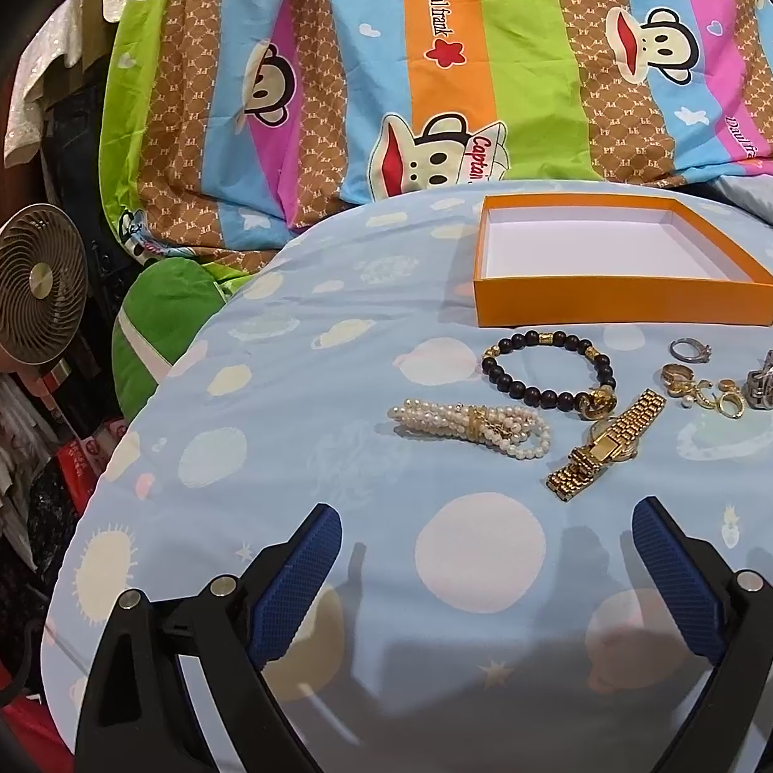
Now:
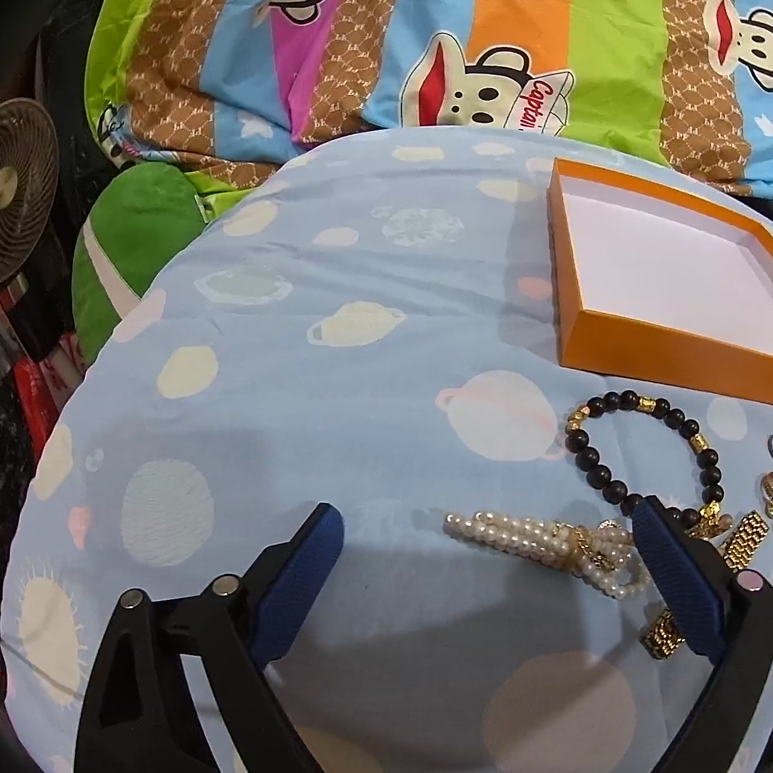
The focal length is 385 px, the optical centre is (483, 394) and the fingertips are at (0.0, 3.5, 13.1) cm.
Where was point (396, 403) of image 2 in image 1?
[367, 369]
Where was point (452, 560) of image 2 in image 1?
[397, 446]
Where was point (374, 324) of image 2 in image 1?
[355, 330]
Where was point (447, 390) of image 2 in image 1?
[401, 356]
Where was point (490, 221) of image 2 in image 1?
[439, 255]
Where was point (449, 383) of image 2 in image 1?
[402, 351]
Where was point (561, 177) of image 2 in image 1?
[489, 209]
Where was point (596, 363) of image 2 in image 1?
[504, 318]
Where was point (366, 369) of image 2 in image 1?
[349, 355]
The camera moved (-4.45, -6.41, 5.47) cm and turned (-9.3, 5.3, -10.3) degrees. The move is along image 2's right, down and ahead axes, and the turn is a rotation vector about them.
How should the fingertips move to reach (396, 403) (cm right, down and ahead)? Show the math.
Same point in image 1: (367, 369)
Lens distortion: small
Corrected for the turn = (367, 369) rotated by (9.3, -5.3, 10.3) degrees = (336, 278)
Parallax in y = 278 - 403 = -125 px
Pixels from centre = 278 - 394 = -116 px
Depth = (focal length × move down - pixels from centre × move ahead) / parallax = (385 × (-6.41) - (-116) × 5.47) / (-125) = (-2467.85 - (-634.52)) / (-125) = -1833.33 / (-125) = 14.7 cm
Right of the camera = (x - centre x) × depth / focal length = (396 - 483) × 14.7 / 385 = -3.3 cm
Down from the camera = (y - centre y) × depth / focal length = (403 - 394) × 14.7 / 385 = 0.3 cm
Offset = (right, down, depth) - fingertips = (-3.3, 0.3, 14.7) - (0.0, 3.5, 13.1) = (-3.3, -3.2, 1.6) cm
Would the fingertips close on that exact spot? no
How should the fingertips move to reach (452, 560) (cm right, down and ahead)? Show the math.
Same point in image 1: (397, 446)
Lens distortion: small
Corrected for the turn = (397, 446) rotated by (9.3, -5.3, 10.3) degrees = (357, 364)
Parallax in y = 364 - 560 = -196 px
Pixels from centre = 364 - 394 = -30 px
Depth = (focal length × move down - pixels from centre × move ahead) / parallax = (385 × (-6.41) - (-30) × 5.47) / (-196) = (-2467.85 - (-164.1)) / (-196) = -2303.75 / (-196) = 11.8 cm
Right of the camera ≈ -1.0 cm
Down from the camera ≈ 5.5 cm
Offset = (right, down, depth) - fingertips = (-1.0, 5.5, 11.8) - (0.0, 3.5, 13.1) = (-1.0, 2.0, -1.3) cm
Would the fingertips close on that exact spot? maybe
